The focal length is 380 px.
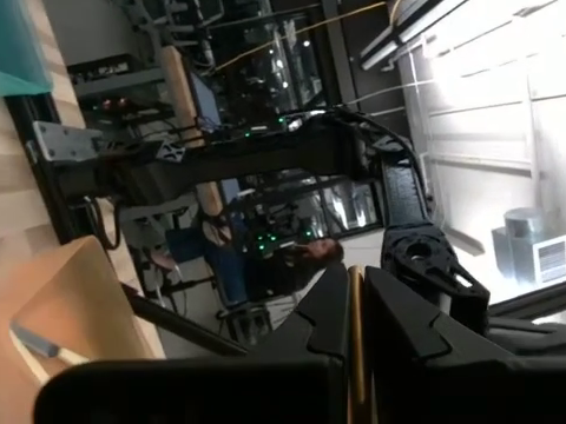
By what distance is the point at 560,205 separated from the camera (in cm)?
270.1

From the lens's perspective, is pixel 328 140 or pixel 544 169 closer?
pixel 328 140

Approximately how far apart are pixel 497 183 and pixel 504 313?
10.970ft

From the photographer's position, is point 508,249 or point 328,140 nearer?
point 328,140

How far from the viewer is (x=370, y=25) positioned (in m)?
4.306

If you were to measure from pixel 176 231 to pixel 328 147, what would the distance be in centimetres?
217.5

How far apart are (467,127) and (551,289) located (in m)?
3.526

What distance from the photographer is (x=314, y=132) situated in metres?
0.467

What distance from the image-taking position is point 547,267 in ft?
8.842

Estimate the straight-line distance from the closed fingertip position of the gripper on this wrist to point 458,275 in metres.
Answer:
0.177

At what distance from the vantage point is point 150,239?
9.671 ft

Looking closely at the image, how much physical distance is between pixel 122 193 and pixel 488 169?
3702 millimetres

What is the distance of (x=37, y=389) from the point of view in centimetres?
33.4

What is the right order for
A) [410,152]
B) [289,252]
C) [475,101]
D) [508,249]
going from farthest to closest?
[475,101] > [508,249] > [289,252] > [410,152]

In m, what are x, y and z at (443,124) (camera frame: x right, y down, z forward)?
(1.789, -0.977, 4.086)

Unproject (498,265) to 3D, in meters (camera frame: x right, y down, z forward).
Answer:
(1.893, 0.473, 3.172)

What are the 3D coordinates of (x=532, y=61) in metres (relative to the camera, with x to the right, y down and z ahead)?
(1.837, -1.111, 2.633)

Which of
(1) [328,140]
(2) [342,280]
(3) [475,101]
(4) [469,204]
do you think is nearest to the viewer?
(2) [342,280]

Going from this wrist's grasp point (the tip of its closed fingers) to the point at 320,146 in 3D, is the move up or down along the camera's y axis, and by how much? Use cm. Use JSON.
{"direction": "up", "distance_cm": 10.1}

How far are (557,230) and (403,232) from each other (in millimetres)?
3238

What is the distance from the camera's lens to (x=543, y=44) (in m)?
2.498

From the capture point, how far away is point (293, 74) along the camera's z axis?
4321mm

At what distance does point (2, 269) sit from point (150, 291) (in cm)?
218.7

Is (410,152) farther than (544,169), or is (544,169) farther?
(544,169)

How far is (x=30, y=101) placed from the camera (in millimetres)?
508

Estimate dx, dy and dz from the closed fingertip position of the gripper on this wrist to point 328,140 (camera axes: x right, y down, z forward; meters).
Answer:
(0.035, -0.107, 0.358)

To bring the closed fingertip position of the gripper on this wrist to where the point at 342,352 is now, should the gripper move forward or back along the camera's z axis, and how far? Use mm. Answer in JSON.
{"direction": "back", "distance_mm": 48}
